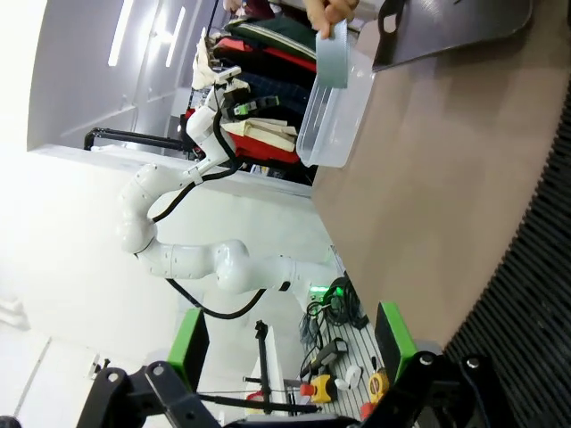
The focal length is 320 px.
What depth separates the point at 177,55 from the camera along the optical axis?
509.2 cm

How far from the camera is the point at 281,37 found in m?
1.59

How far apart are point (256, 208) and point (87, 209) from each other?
1.18 m

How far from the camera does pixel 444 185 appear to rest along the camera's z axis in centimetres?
42.0

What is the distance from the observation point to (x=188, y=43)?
5158mm

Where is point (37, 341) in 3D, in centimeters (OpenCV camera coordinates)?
(-240.6, 116.5, 229.8)

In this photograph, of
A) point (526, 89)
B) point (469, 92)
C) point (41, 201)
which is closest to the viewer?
point (526, 89)

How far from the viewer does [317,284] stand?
3.303ft

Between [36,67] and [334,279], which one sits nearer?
[334,279]

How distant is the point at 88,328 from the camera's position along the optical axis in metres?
2.40

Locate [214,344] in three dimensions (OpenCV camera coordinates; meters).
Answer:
(-0.602, 1.034, 2.537)

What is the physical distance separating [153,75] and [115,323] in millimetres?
3540

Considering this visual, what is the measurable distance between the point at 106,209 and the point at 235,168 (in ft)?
4.77

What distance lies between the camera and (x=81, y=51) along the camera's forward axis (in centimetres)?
200.8

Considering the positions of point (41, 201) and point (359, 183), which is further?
point (41, 201)

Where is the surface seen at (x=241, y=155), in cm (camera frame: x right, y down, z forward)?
(-31.8, -47.0, 224.0)

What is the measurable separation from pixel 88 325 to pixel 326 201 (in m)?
2.58

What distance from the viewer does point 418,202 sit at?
477 millimetres

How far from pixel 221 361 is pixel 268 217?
57.68 inches

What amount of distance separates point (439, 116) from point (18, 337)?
3606 millimetres

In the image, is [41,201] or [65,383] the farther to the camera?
[65,383]

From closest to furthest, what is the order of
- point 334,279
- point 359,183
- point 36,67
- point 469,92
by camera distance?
point 469,92, point 359,183, point 334,279, point 36,67

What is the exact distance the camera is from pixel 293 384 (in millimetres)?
1115
